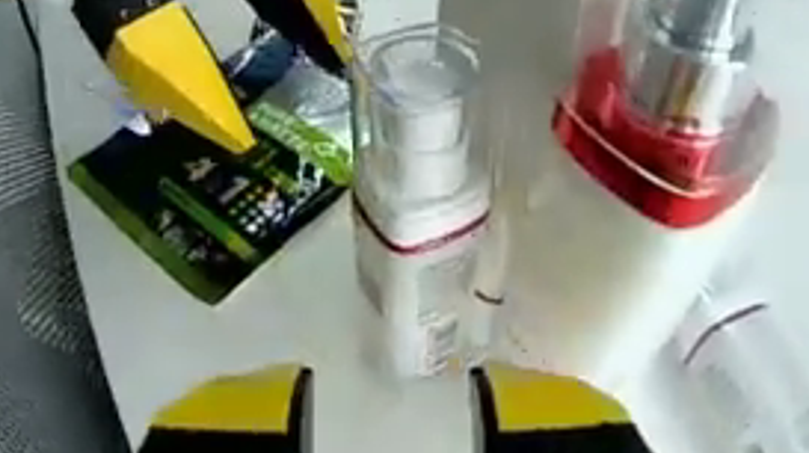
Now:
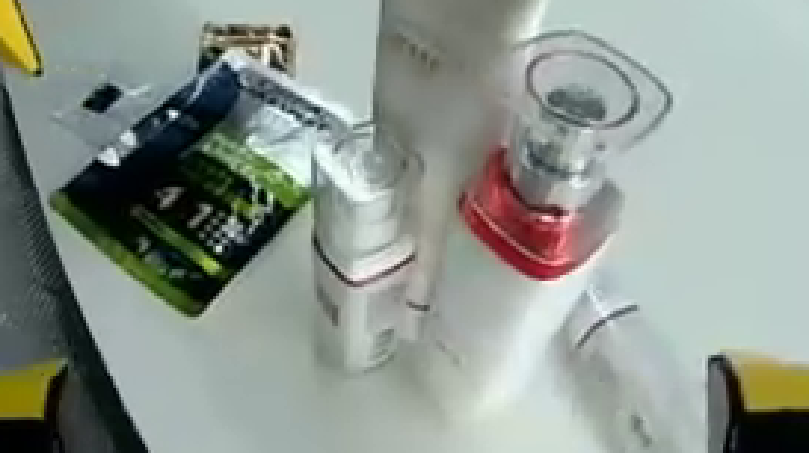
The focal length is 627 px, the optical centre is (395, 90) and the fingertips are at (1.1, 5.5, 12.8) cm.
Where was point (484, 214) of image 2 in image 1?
[591, 128]
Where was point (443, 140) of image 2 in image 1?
[526, 52]
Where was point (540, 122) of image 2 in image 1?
out of view
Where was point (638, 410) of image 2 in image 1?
[760, 439]
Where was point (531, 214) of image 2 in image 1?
[660, 125]
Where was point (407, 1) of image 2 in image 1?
out of view
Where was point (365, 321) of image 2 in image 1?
[418, 309]
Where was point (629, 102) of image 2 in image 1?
out of view
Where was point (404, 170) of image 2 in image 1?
[475, 83]
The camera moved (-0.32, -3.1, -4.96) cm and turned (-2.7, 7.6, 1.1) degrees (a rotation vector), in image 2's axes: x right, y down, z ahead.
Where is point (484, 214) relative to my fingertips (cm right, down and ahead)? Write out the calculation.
In image 1: (591, 128)
Lens distortion: small
Corrected for the turn = (591, 128) rotated by (2.7, -7.6, -1.1) degrees = (503, 95)
Parallax in y = 95 - 214 = -119 px
Pixels from centre = 95 - 90 = 5 px
Depth = (focal length * move down - pixels from centre * move ahead) / parallax = (627 * (-3.1) - 5 * (-4.96)) / (-119) = (-1943.7 - (-24.8)) / (-119) = -1918.9 / (-119) = 16.1 cm
Right of the camera = (x - centre x) * depth / focal length = (484 - 395) * 16.1 / 627 = 2.3 cm
Down from the camera = (y - centre y) * depth / focal length = (214 - 90) * 16.1 / 627 = 3.2 cm
Offset = (right, down, depth) - fingertips = (2.3, 3.2, 16.1) - (1.1, 5.5, 12.8) = (1.2, -2.3, 3.3) cm
Would the fingertips close on that exact spot? no
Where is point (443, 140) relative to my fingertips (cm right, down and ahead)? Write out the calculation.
In image 1: (526, 52)
Lens distortion: small
Corrected for the turn = (526, 52) rotated by (2.7, -7.6, -1.1) degrees = (440, 21)
Parallax in y = 21 - 140 = -119 px
Pixels from centre = 21 - 90 = -69 px
Depth = (focal length * move down - pixels from centre * move ahead) / parallax = (627 * (-3.1) - (-69) * (-4.96)) / (-119) = (-1943.7 - 342.24) / (-119) = -2285.94 / (-119) = 19.2 cm
Right of the camera = (x - centre x) * depth / focal length = (443 - 395) * 19.2 / 627 = 1.5 cm
Down from the camera = (y - centre y) * depth / focal length = (140 - 90) * 19.2 / 627 = 1.5 cm
Offset = (right, down, depth) - fingertips = (1.5, 1.5, 19.2) - (1.1, 5.5, 12.8) = (0.4, -4.0, 6.4) cm
Would the fingertips close on that exact spot? no
